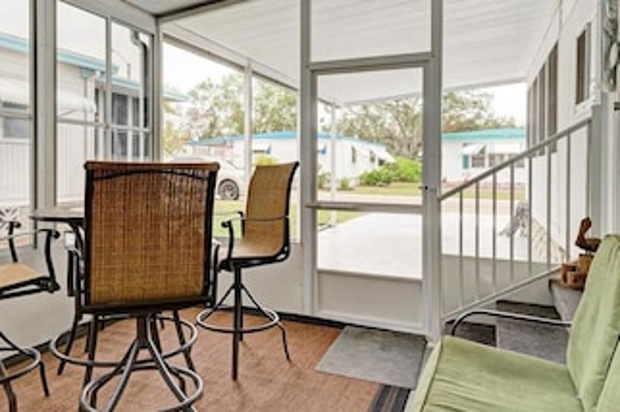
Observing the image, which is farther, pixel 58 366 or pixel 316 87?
pixel 316 87

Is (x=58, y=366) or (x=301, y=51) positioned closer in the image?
(x=58, y=366)

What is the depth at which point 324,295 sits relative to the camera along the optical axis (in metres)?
4.29

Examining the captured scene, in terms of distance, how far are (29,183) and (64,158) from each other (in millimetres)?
340

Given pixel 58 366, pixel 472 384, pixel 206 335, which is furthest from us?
pixel 206 335

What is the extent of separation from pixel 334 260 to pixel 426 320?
787mm

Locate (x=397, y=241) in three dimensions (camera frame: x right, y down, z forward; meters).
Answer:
(0.61, 0.24, 4.07)

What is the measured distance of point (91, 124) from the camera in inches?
149

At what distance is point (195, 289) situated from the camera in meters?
2.15

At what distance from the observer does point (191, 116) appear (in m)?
4.64

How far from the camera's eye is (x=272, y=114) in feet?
14.7

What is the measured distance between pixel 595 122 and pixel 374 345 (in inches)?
78.5

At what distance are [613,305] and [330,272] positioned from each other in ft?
8.25

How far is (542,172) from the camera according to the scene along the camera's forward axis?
15.5ft

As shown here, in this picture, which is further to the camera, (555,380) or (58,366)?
(58,366)

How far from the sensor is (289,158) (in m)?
4.43

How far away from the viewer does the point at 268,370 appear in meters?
3.27

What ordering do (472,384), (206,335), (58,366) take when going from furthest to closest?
1. (206,335)
2. (58,366)
3. (472,384)

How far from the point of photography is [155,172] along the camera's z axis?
6.40 ft

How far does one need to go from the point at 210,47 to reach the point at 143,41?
1.99 ft

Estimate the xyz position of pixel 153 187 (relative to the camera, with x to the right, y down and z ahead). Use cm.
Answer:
(-62, -7, 197)

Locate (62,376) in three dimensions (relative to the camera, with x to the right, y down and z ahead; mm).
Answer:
(-1456, 983, 2982)

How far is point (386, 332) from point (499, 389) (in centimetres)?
212
